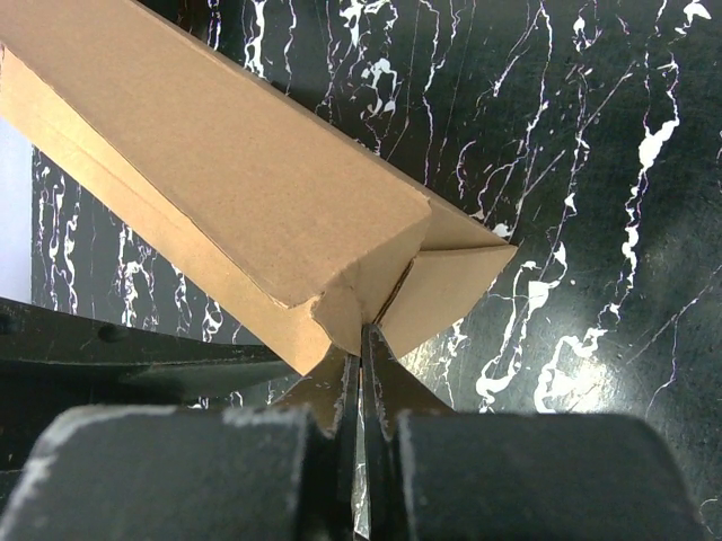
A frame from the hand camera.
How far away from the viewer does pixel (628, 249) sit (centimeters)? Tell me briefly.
Somewhere near 26.3 cm.

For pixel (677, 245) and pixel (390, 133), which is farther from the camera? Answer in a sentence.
Pixel (390, 133) lies farther out.

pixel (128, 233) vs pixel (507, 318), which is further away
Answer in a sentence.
I think pixel (128, 233).

